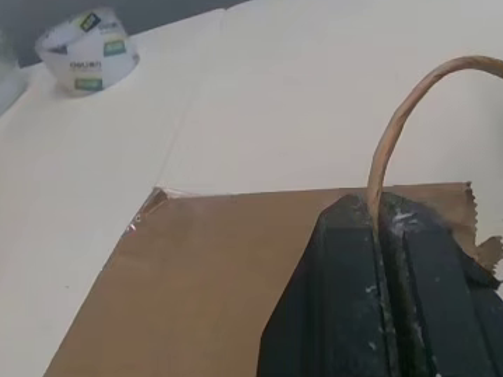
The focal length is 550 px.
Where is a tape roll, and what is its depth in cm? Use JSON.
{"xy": [90, 53], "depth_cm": 55.1}
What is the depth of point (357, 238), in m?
0.08
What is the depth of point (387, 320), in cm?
6.5
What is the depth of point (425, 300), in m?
0.07
